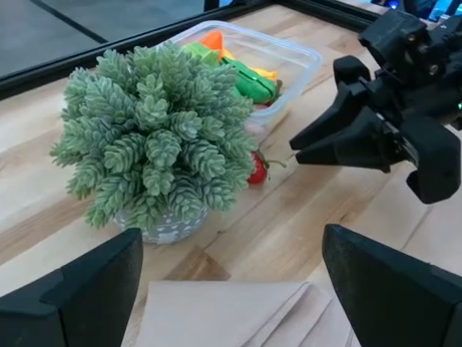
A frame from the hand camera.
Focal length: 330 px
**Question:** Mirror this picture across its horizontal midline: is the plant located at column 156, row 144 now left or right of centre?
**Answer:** Left.

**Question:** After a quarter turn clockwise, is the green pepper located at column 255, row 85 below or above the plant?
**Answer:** Below.

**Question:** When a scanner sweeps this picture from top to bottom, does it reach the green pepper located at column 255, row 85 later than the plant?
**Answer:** No.

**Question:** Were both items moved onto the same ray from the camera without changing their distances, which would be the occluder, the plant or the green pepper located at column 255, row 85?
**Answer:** The plant.

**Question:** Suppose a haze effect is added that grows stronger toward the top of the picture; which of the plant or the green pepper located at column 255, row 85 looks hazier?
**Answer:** The green pepper.

